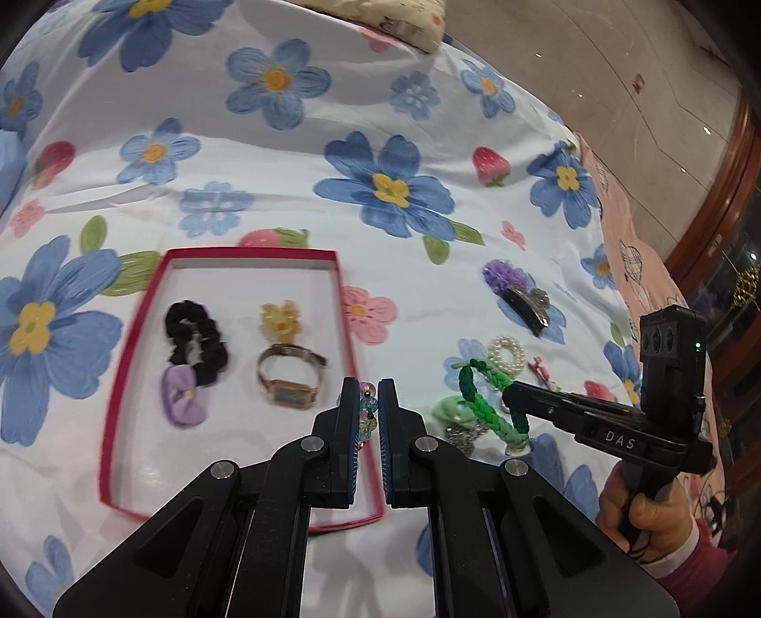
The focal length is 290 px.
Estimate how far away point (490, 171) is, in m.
0.59
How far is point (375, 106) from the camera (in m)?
0.45
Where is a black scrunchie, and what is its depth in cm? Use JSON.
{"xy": [186, 318], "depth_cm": 24.5}
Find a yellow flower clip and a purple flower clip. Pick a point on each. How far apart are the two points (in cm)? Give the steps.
Yellow flower clip: at (281, 327), depth ≈ 26.3 cm
Purple flower clip: at (183, 408), depth ≈ 19.2 cm
Gap across the image ≈ 9.2 cm
Depth gap = 26.3 - 19.2 = 7.1 cm
Distance = √(gap across the image² + depth gap²) = √(9.2² + 7.1²) = 11.6 cm
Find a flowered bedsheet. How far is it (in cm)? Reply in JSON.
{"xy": [170, 123], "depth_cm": 32.3}
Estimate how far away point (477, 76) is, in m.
0.47
